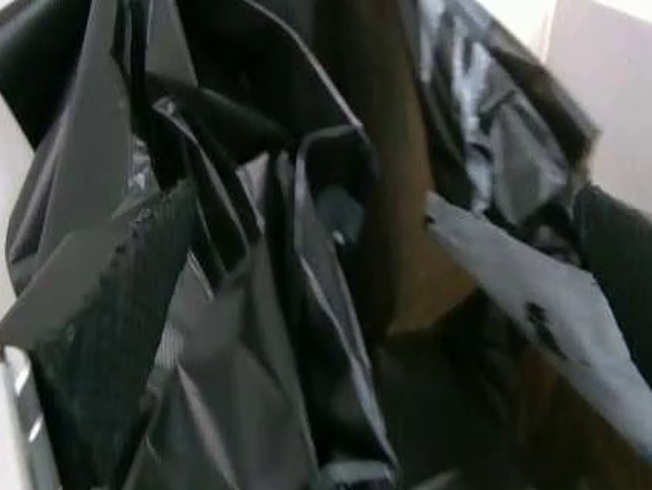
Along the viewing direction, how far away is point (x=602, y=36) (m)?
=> 0.468 meters.
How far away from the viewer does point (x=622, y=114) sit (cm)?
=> 47.7 centimeters.
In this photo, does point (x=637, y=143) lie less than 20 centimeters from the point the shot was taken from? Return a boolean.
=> False
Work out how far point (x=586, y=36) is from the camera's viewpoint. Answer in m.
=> 0.478 meters.
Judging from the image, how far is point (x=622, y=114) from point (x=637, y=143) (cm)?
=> 2.6 centimeters.
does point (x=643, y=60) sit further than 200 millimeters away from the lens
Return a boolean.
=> True
